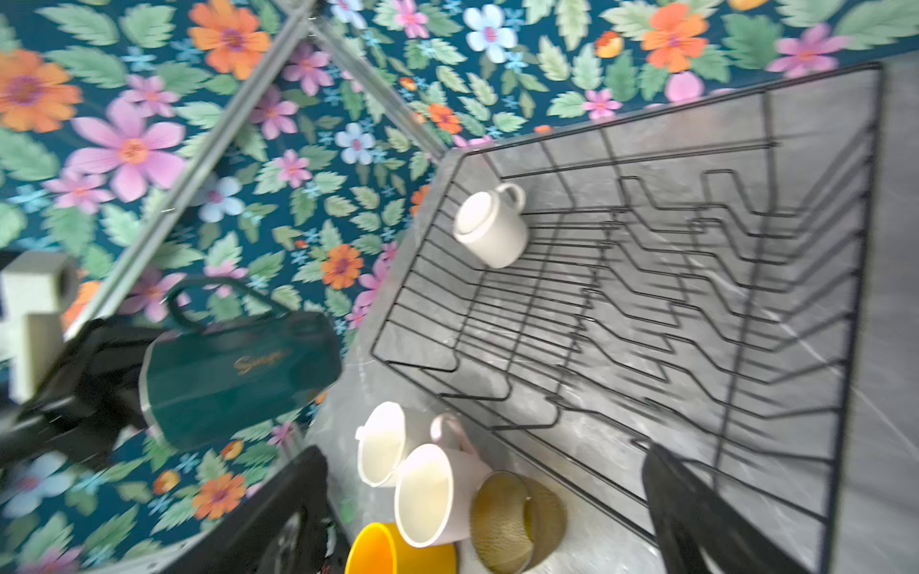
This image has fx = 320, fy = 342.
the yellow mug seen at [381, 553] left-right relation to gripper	left
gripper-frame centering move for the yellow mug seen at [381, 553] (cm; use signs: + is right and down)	[-11.1, 34.8]
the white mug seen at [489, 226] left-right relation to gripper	right
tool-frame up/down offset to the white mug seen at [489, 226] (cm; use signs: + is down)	4.5
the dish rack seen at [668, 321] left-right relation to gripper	right
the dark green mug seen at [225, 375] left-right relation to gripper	left
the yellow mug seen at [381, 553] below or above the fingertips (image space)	below
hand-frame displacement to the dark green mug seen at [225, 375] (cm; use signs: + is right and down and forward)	[-17.7, 6.9, 11.0]
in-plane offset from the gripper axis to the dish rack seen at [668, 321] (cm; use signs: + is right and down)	[20.0, 10.0]
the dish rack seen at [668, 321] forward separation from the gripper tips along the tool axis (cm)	22.3
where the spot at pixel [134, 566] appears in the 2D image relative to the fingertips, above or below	below
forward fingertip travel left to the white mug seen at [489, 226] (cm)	35.4
